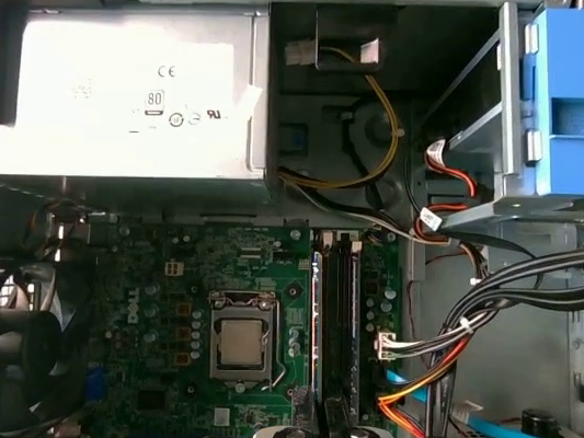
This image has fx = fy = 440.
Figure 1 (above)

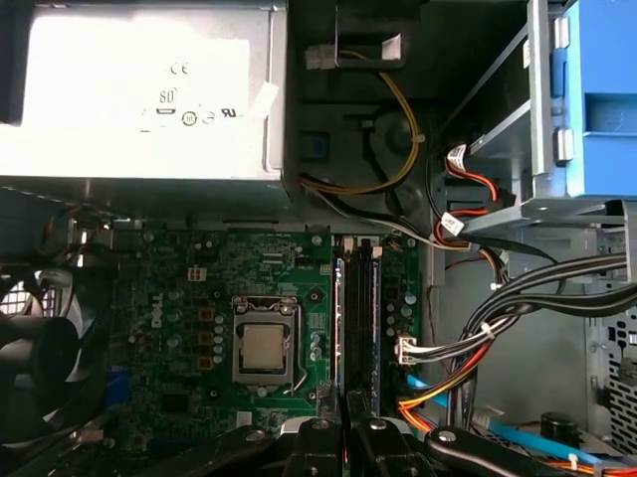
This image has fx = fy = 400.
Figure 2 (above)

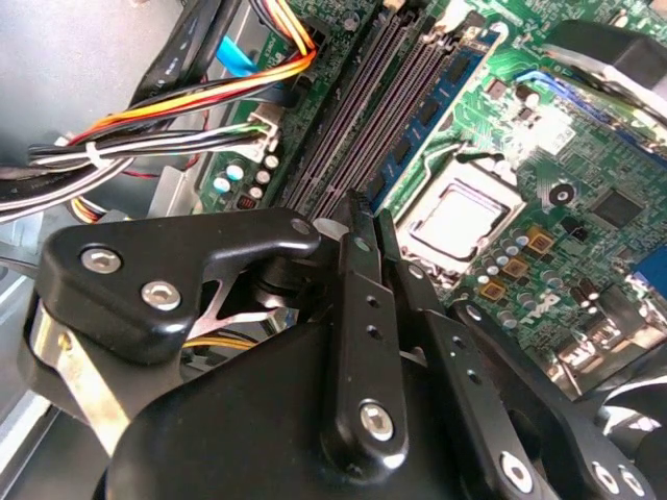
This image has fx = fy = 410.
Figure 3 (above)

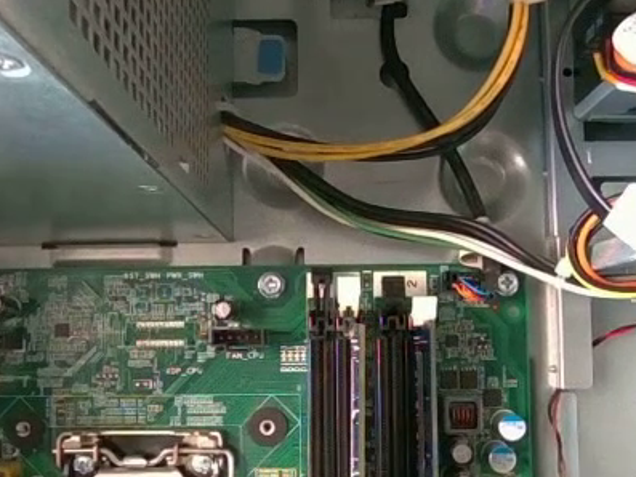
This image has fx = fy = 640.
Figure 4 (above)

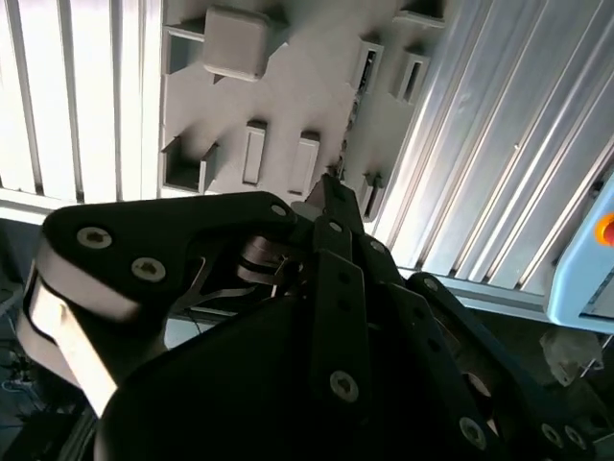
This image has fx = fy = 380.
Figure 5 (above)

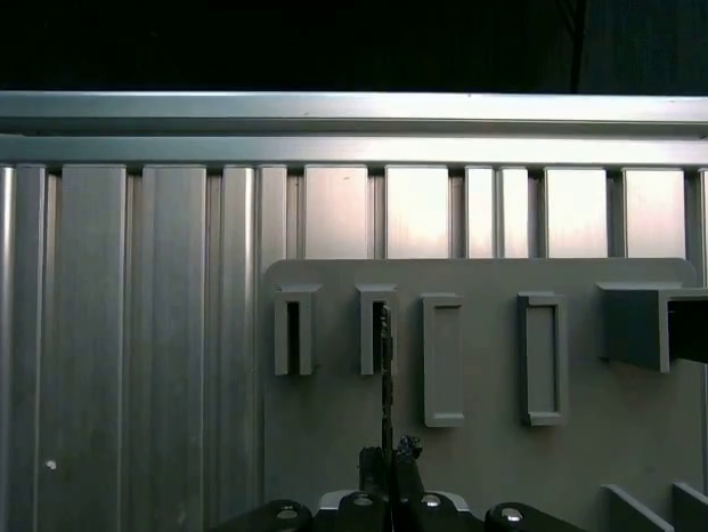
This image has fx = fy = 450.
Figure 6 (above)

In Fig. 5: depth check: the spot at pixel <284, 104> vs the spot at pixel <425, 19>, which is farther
spot at pixel <284, 104>
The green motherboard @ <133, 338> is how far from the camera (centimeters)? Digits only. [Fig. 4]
19.4
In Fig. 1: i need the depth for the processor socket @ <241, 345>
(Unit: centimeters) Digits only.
31.8
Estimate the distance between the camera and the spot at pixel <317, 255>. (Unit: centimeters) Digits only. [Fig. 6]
21.8
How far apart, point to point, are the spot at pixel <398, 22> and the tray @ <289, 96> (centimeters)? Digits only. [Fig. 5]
10.1
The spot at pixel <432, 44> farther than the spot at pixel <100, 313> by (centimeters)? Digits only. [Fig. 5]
22.6
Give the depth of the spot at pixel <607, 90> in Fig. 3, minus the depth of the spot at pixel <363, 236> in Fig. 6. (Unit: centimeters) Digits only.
-9.6
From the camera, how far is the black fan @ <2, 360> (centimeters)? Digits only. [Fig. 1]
20.8
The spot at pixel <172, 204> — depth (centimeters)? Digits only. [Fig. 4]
14.8
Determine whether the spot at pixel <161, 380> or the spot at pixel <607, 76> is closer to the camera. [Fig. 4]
spot at pixel <607, 76>
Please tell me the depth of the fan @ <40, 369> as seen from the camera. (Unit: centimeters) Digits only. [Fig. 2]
19.4
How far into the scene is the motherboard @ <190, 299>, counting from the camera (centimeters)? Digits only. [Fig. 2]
30.4
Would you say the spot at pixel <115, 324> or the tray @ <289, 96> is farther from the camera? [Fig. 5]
tray @ <289, 96>
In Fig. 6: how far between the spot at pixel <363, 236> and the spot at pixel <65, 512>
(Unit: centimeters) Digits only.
19.4
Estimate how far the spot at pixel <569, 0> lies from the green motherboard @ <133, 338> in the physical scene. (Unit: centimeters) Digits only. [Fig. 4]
17.6
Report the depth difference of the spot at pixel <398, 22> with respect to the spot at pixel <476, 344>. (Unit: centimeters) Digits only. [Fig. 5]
18.1
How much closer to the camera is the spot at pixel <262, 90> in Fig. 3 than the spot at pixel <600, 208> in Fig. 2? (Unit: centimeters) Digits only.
3.3
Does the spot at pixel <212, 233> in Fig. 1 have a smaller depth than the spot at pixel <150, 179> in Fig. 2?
no
